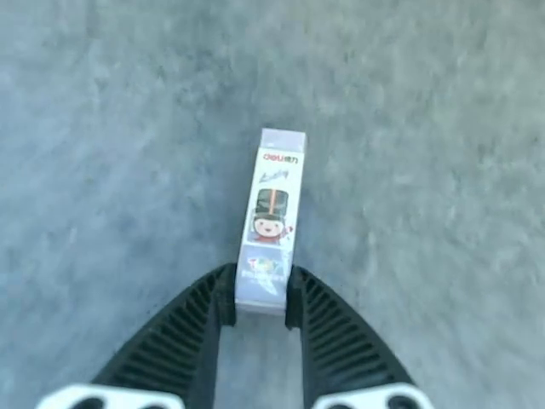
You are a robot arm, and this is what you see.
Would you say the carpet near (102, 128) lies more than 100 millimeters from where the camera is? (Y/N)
Y
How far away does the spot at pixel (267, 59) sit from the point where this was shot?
roughly 155 millimeters
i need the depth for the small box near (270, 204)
roughly 126 millimeters
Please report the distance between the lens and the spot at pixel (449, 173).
roughly 150 millimeters
